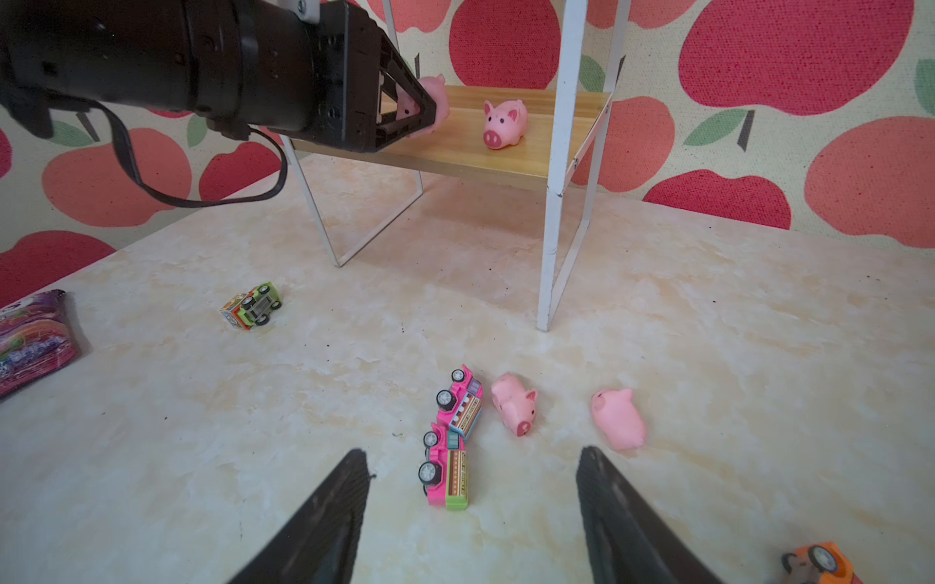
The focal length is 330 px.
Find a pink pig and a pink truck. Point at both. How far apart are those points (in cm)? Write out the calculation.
Pink pig: at (508, 118), depth ≈ 26.2 cm
Pink truck: at (459, 402), depth ≈ 26.6 cm
Difference in the image plane ≈ 21.7 cm
Depth difference = 26.6 - 26.2 = 0.4 cm
Straight-line distance = √(difference in the image plane² + depth difference²) = √(21.7² + 0.4²) = 21.7 cm
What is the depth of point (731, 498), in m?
0.228
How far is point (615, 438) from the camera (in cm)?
25.2
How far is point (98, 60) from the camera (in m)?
0.108
